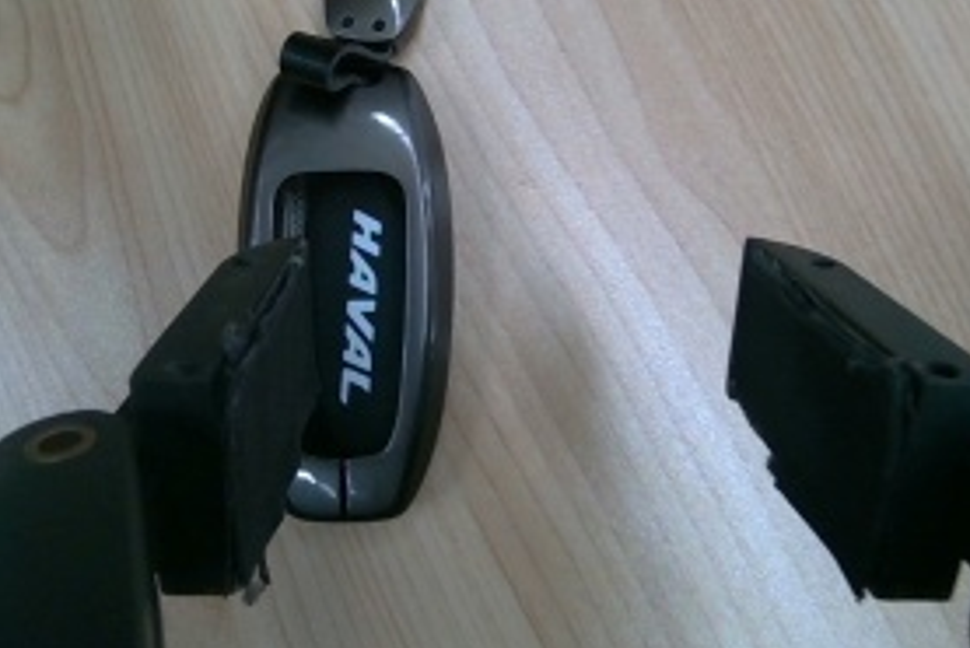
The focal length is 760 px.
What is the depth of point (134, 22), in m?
0.169
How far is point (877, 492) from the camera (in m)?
0.070
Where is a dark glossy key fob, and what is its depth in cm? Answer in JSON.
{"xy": [348, 173], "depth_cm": 14.6}
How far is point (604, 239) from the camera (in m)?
0.162
